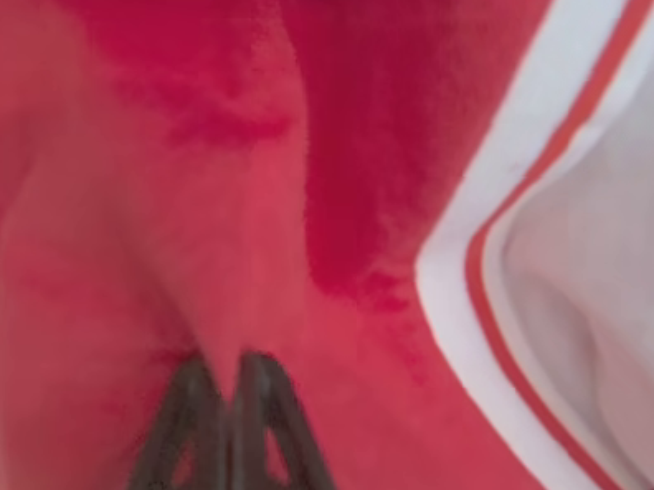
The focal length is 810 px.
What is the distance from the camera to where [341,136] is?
11.2 cm

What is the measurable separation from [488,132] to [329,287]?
0.03 metres

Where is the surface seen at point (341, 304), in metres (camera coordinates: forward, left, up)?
(0.115, -0.002, -0.009)

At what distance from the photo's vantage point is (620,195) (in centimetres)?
11.9

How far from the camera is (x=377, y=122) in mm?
109

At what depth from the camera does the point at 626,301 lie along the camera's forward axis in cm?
12.3

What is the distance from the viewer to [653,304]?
120 mm

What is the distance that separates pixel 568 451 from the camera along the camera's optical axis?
0.14 meters

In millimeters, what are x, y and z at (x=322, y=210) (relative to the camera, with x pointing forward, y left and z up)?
(115, 1, 5)

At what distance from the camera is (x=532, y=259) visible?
5.20 inches

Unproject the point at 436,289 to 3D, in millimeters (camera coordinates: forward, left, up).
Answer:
(122, -16, -7)

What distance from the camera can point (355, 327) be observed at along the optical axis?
115mm

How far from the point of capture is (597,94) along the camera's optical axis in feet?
0.35
